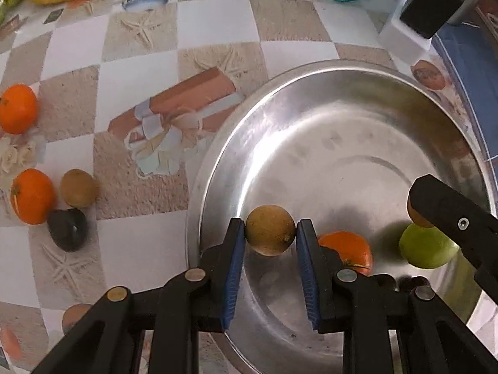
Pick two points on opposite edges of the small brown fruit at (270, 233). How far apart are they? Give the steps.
Physical size ≈ 2.6 cm
Edge pixels: (270, 204), (270, 257)
Size in the image = 257 - 204 = 53 px
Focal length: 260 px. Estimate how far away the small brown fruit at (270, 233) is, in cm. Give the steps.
Depth = focal length · physical size / size in the image = 260 · 2.6 / 53 = 12.8 cm
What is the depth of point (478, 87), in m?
0.24
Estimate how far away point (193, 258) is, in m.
0.11
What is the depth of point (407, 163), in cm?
18.5
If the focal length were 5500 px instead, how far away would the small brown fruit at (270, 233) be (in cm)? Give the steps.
Depth = focal length · physical size / size in the image = 5500 · 2.6 / 53 = 269.8 cm
